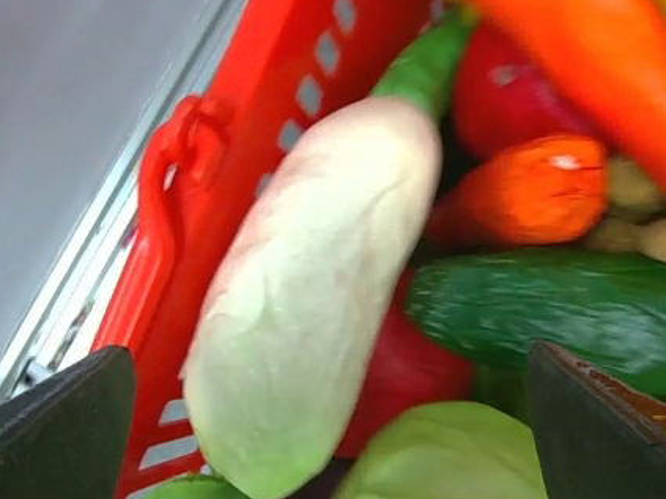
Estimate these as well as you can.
Of the white radish at pixel (312, 290) and the cucumber at pixel (652, 331), the more distant from the viewpoint is the cucumber.
The spot at (621, 173) appears at a camera distance of 22.1 centimetres.
The spot at (350, 35) lies at roughly 23.6 centimetres from the camera.
The 3D distance between the white radish at pixel (312, 290) and the cucumber at pixel (652, 331) comes to 10.9 centimetres.
